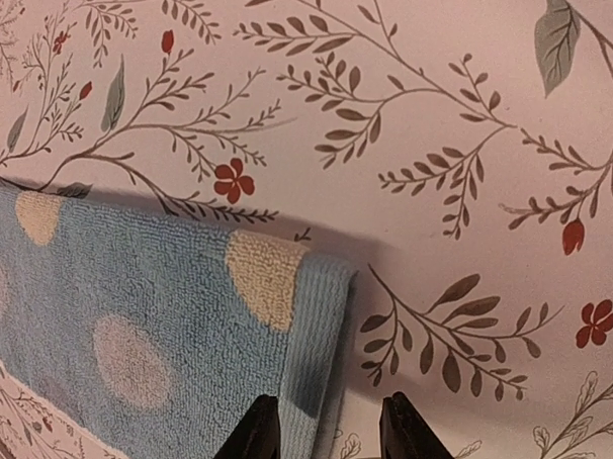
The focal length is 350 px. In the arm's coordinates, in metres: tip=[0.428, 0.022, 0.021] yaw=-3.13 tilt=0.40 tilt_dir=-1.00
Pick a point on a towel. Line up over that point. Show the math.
Towel: at (149, 325)
Where the gripper would land: (337, 389)
Error right in the image ≈ -0.072 m
Error up in the image ≈ 0.016 m
Image right, in the arm's axes = (cos(yaw), sin(yaw)) = (cos(-3.13), sin(-3.13)) = (-1.000, -0.012)
Image up, in the arm's axes = (-sin(yaw), cos(yaw)) = (0.012, -1.000)
Move = error right × image right + error up × image up = -0.072 × (-1.000, -0.012) + 0.016 × (0.012, -1.000) = (0.072, -0.015) m
Target = tip + move = (0.428, 0.022) + (0.072, -0.015) = (0.500, 0.007) m
Distance to move = √(0.072² + (-0.015)²) = 0.074 m
Lined up before moving (within 0.02 m)? 0.074 ≥ 0.02, so no
